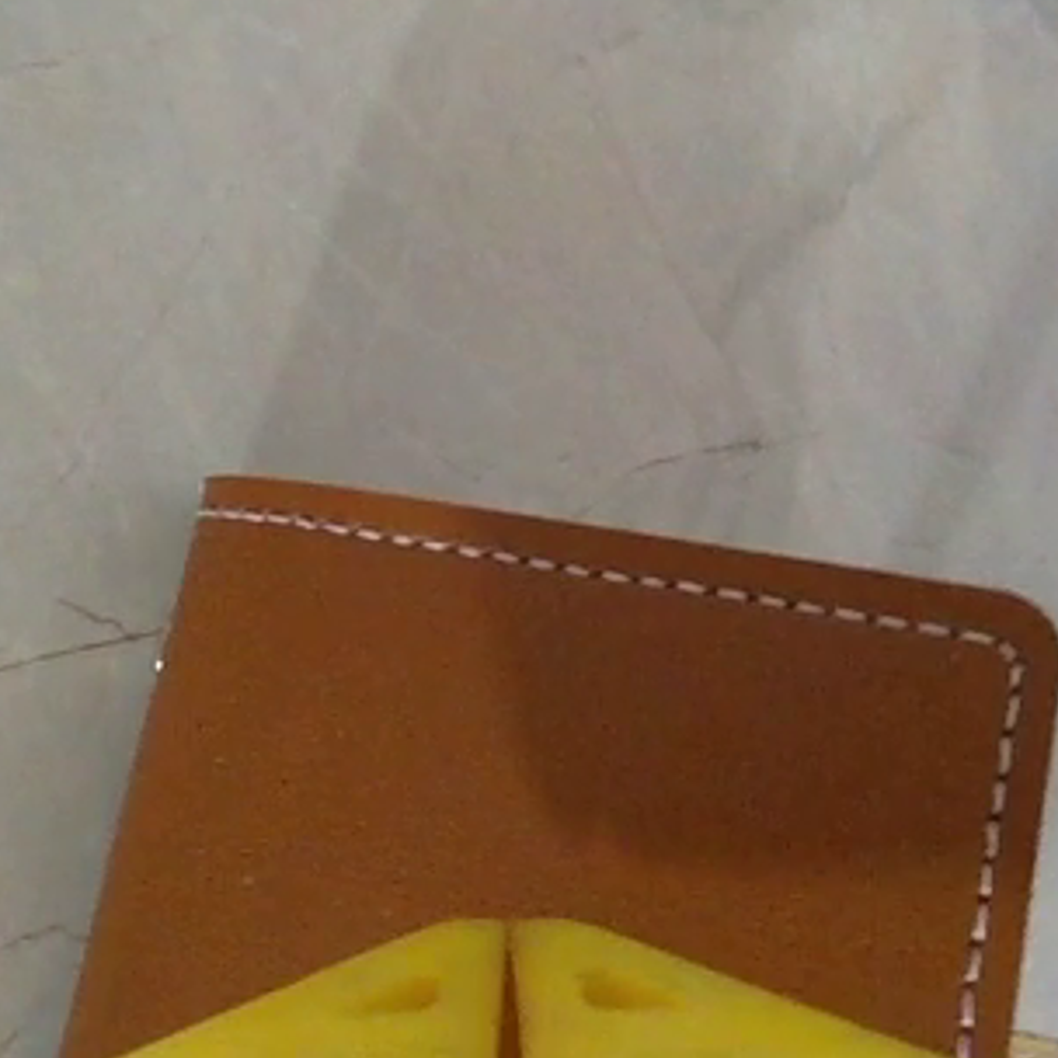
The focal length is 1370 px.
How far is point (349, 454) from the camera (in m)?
0.15
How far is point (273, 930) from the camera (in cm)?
11.1
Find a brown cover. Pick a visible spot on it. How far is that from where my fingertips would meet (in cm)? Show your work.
Where the fingertips would meet: at (510, 995), depth ≈ 9.3 cm
Brown cover: at (763, 767), depth ≈ 10.3 cm
Ahead = object depth - fingertip depth = 10.3 - 9.3 = 1.0 cm
Right of the fingertips ≈ 1.9 cm
Down from the fingertips ≈ -1.3 cm
Total distance = sqrt(ahead^2 + right^2 + down^2) = sqrt(1.0^2 + 1.9^2 + (-1.3)^2) = 2.5 cm
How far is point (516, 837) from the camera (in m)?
0.11
